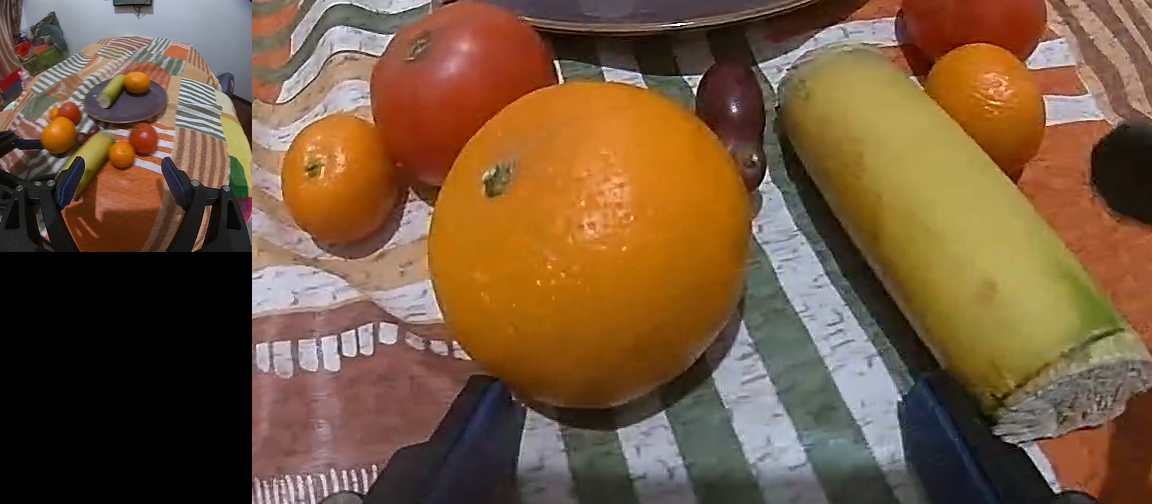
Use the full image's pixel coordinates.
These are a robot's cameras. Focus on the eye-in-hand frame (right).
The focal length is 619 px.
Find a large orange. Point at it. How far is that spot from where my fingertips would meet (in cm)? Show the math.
Where the fingertips would meet: pixel (713, 380), depth ~ 13.1 cm
Large orange: pixel (594, 242), depth ~ 10.0 cm
Ahead = object depth - fingertip depth = 10.0 - 13.1 = -3.1 cm
Right of the fingertips ~ -2.0 cm
Down from the fingertips ~ -3.1 cm
Distance = sqrt(ahead**2 + right**2 + down**2) = sqrt((-3.1)**2 + (-2.0)**2 + (-3.1)**2) = 4.8 cm
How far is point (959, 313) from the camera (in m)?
0.110
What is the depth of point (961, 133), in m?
0.134
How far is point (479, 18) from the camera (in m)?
0.139
